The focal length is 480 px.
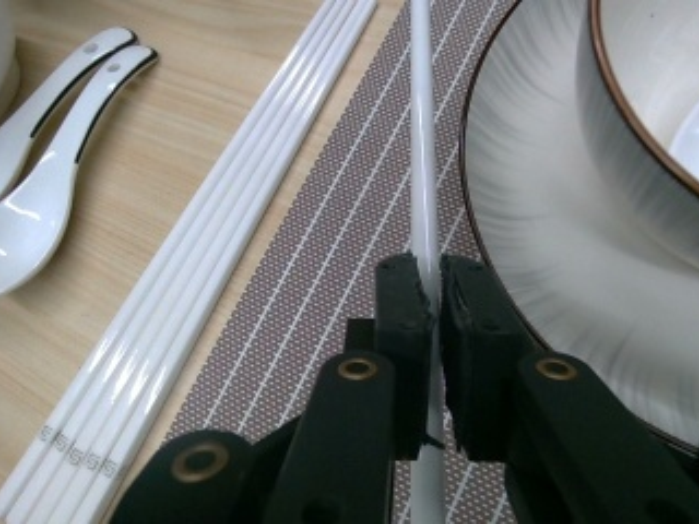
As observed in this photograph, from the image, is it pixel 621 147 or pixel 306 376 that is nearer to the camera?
pixel 621 147

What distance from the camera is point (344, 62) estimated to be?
203 millimetres

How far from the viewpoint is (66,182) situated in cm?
20.9

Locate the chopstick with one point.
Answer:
[424, 164]

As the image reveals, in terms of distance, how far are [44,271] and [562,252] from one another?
0.686ft

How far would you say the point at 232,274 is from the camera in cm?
19.0

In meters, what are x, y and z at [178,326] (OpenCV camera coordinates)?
(-0.065, 0.024, 0.185)

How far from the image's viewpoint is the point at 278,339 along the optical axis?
0.18m

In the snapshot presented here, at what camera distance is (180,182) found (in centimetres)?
20.8

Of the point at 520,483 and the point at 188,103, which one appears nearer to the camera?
the point at 520,483

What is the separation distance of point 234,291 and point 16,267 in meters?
0.09

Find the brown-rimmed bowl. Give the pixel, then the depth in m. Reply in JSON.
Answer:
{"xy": [632, 121], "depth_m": 0.090}

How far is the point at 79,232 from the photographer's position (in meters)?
0.21

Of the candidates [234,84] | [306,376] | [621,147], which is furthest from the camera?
[234,84]

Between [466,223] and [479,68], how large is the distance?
0.05 m

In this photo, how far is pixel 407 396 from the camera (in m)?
0.07

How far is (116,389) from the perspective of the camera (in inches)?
7.24

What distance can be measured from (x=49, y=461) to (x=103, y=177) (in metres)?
0.12

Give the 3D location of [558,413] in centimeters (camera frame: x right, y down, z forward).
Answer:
(2.7, 1.9, 5.9)
